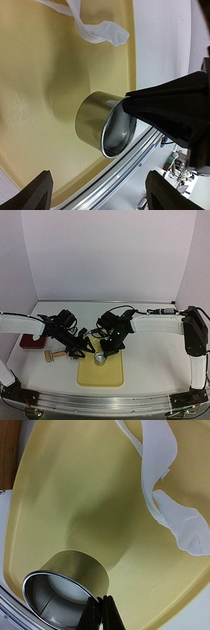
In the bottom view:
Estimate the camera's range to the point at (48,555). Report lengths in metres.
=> Close to 0.164 metres.
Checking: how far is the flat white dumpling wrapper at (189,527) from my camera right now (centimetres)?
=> Estimated at 11.1 centimetres.
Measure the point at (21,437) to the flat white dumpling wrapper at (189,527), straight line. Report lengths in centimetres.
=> Close to 19.8 centimetres.
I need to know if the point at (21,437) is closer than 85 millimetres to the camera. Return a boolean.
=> false
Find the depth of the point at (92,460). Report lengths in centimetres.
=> Roughly 12.3 centimetres from the viewpoint.
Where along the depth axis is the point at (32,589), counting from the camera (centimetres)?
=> 9.9 centimetres from the camera.
